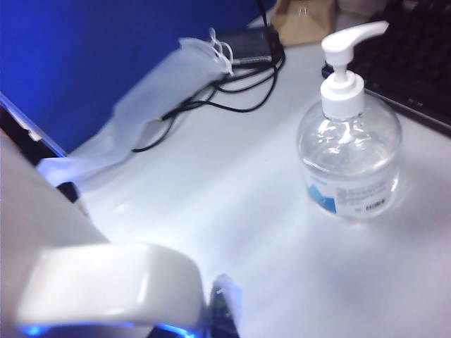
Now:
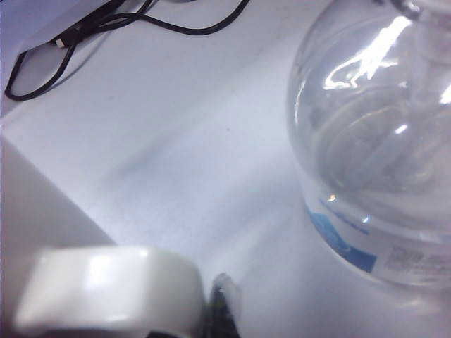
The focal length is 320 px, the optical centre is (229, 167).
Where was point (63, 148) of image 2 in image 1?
[173, 176]
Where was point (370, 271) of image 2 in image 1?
[335, 211]
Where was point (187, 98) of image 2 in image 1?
[242, 146]
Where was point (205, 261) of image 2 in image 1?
[261, 221]
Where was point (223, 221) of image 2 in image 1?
[268, 203]
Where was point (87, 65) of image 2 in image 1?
[178, 130]
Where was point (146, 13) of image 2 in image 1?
[211, 100]
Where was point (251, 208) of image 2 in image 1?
[282, 196]
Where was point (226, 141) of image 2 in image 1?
[266, 166]
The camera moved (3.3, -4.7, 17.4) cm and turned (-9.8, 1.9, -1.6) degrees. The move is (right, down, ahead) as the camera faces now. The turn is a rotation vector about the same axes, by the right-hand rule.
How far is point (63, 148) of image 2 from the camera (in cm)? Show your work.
Same point in image 1: (173, 176)
Lens distortion: small
Without the rotation = (173, 176) rotated by (9.8, -1.9, 1.6) degrees = (162, 119)
Parallax in x = 162 - 63 = 99 px
Pixels from centre = 162 - 229 = -67 px
Depth = (focal length * move right - pixels from centre * move ahead) / parallax = (320 * 3.3 - (-67) * 17.4) / 99 = (1056 - (-1165.8)) / 99 = 2221.8 / 99 = 22.4 cm
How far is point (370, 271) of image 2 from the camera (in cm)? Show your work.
Same point in image 1: (335, 211)
Lens distortion: small
Without the rotation = (335, 211) rotated by (9.8, -1.9, 1.6) degrees = (322, 159)
Parallax in y = 159 - 271 = -112 px
Pixels from centre = 159 - 167 = -8 px
Depth = (focal length * move down - pixels from centre * move ahead) / parallax = (320 * (-4.7) - (-8) * 17.4) / (-112) = (-1504 - (-139.2)) / (-112) = -1364.8 / (-112) = 12.2 cm
